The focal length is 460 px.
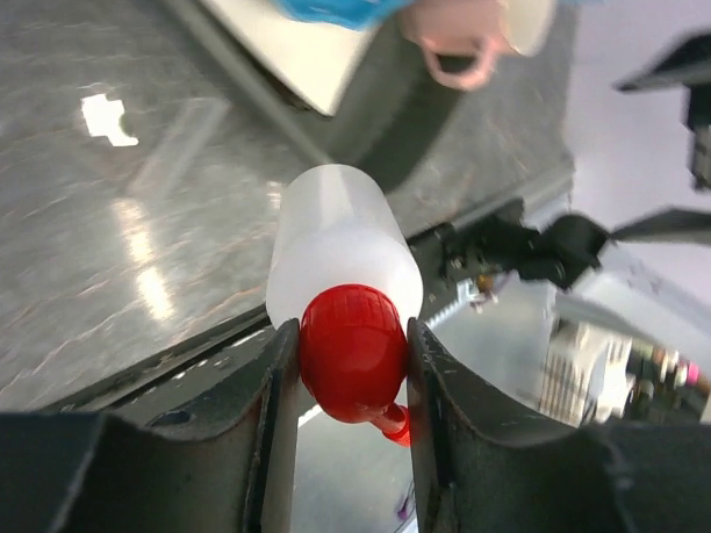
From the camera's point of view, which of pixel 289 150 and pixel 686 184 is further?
pixel 686 184

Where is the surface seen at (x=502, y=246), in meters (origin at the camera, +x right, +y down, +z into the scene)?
(0.189, -0.025, 0.583)

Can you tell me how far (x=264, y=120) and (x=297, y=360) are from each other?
0.826 feet

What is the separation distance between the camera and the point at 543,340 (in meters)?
0.95

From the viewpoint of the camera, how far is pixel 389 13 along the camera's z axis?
1.274 feet

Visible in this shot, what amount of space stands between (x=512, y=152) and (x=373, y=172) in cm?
32.2

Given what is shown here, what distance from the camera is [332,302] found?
0.14m

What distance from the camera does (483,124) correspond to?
556 millimetres

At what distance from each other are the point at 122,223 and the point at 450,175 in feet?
1.20

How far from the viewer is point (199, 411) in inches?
3.12

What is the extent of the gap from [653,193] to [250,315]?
0.70 m

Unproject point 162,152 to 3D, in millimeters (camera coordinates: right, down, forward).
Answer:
(-123, -73, 290)

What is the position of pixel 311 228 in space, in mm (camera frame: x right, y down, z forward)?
(-16, -14, 164)

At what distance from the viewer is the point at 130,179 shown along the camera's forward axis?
11.07 inches

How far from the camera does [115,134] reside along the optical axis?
0.873ft

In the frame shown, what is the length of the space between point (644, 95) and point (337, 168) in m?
0.68

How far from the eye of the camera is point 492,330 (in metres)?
0.74

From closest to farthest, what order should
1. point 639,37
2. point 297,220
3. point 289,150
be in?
point 297,220
point 289,150
point 639,37

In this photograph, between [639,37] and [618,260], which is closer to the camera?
[618,260]

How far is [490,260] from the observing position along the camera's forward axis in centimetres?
60.2

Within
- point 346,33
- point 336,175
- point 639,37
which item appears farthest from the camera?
point 639,37

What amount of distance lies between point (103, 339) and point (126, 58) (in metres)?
0.17

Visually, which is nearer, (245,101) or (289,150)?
(245,101)
